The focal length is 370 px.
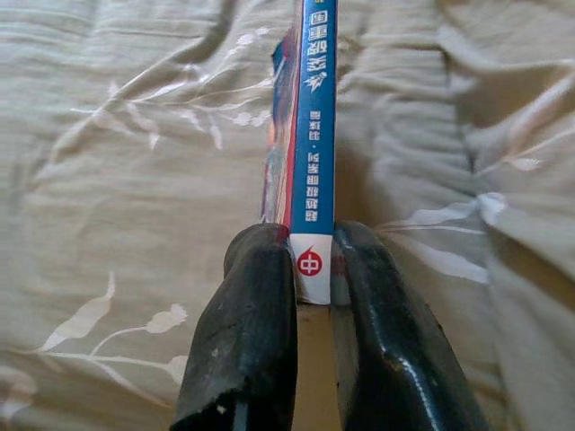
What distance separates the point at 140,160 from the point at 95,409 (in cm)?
19.6

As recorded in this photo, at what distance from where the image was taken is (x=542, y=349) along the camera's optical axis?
19.9 centimetres

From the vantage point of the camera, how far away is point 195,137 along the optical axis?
12.45 inches

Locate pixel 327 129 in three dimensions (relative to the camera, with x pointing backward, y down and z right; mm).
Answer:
(-99, -23, 12)

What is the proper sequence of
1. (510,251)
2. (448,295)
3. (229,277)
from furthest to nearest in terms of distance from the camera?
1. (448,295)
2. (510,251)
3. (229,277)

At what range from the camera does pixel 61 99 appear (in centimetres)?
33.8

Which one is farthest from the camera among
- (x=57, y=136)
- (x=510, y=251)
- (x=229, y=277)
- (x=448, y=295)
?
(x=57, y=136)

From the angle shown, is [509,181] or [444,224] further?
[444,224]

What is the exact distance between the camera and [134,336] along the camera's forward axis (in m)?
0.264

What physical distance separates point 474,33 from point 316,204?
0.270 metres

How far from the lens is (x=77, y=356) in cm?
26.2

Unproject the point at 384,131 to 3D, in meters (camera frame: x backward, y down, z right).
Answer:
(-0.309, -0.069, 0.087)

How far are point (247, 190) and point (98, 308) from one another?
14.4cm

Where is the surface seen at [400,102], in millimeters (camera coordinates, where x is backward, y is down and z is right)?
(-318, -96, 104)

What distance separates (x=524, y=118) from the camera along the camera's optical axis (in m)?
0.229

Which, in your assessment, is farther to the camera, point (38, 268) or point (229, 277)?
point (38, 268)

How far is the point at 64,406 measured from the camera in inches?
10.53

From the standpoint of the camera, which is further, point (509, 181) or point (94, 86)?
point (94, 86)

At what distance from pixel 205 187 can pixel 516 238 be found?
8.84 inches

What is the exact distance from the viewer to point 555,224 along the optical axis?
0.198 m

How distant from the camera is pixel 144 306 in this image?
269mm

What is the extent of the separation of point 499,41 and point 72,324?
0.375 metres
